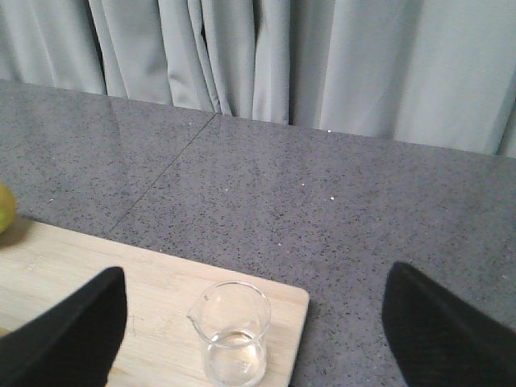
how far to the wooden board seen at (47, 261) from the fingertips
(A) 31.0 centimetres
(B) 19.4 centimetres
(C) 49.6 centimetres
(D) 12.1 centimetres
(A)

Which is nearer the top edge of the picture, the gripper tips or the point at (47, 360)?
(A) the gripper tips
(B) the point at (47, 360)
(A)

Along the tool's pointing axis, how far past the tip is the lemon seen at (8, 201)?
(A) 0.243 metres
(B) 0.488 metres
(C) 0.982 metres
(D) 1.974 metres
(A)

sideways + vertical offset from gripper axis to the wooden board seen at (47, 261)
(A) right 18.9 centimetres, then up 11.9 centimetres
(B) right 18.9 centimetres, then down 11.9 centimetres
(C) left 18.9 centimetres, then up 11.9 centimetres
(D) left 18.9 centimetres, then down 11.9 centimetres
(D)

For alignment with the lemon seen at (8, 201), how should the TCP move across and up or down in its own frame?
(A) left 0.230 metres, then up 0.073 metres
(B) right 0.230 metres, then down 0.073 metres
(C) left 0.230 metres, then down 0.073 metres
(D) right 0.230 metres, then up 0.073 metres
(C)

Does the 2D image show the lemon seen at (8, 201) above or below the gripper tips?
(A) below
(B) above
(B)

